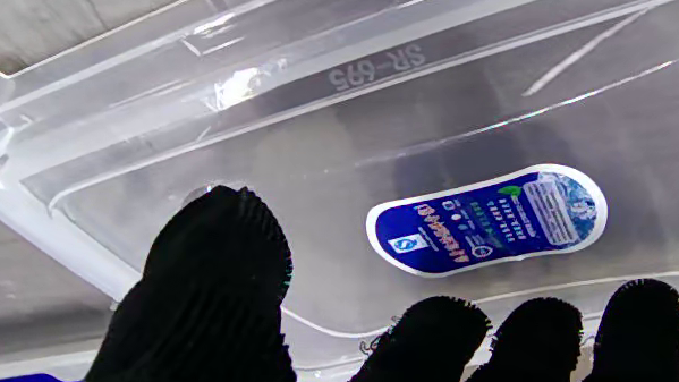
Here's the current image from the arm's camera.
I want to know how far the point at 45,238 is from the point at 20,194. I need it in meters. No need to be exact.
0.02
The point at 171,69 and the point at 20,194: which is further from the camera?
point at 20,194
the depth at the point at 624,138 (meters)? No need to be exact.
0.10
Would the point at 362,136 be farther from the viewpoint than the point at 45,238? Write 1 for yes and 0 for no.
0
Work out how far the point at 236,6 is from the camera's viewpoint. I need it in meters. No need to be exact.
0.11
does the point at 586,105 sit further than 0.2 meters away from the lens
Write 1 for yes and 0 for no.
0
